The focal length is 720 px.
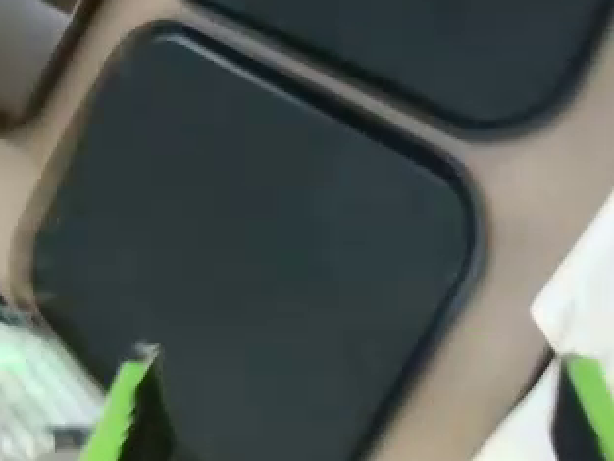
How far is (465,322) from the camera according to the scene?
32.5 cm

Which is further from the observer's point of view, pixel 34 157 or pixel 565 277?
pixel 34 157

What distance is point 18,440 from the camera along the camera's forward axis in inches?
25.92

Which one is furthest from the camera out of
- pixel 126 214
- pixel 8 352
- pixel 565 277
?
pixel 8 352

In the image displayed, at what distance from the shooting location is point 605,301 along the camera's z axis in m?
0.264

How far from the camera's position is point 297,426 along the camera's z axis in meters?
0.362

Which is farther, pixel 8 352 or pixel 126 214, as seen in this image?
pixel 8 352

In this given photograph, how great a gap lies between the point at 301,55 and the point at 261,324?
0.145 metres

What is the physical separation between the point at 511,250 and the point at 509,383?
0.061m

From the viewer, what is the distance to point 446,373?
0.328 meters

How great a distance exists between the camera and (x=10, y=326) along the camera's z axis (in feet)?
2.253

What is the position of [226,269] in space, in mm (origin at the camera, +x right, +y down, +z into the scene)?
(-44, 22, 390)

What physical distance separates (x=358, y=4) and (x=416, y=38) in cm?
4.0

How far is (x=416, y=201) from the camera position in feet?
1.113

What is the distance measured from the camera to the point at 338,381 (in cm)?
35.2

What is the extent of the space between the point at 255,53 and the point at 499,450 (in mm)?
244

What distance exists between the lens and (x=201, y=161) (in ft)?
1.326

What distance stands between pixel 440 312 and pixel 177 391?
16.4 cm

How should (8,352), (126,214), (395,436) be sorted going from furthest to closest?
(8,352), (126,214), (395,436)

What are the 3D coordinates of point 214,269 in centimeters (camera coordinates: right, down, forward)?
(-5.1, 2.2, 39.4)

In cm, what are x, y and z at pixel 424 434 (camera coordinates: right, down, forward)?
(5.6, 9.9, 33.2)

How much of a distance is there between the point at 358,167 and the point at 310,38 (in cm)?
7.7

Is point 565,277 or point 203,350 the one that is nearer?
point 565,277
